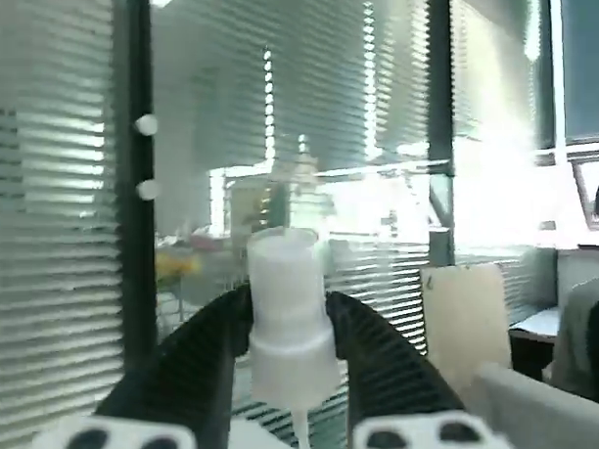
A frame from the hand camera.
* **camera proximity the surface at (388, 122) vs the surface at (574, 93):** surface at (388, 122)
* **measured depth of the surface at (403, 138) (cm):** 116.6
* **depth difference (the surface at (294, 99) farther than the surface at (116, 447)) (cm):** 83.8
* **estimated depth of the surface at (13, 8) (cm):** 57.8
